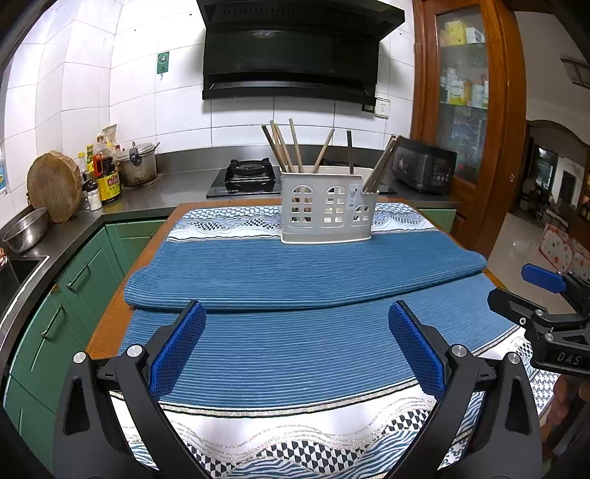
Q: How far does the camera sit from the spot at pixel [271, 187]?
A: About 85.2 centimetres.
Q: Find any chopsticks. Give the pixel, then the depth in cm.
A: [284, 149], 41.5 centimetres
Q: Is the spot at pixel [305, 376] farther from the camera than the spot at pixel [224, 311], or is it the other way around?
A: The spot at pixel [224, 311].
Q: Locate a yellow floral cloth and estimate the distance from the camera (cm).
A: No yellow floral cloth in view, so I can't say.
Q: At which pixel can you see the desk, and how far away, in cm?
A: [110, 324], 24.5 centimetres
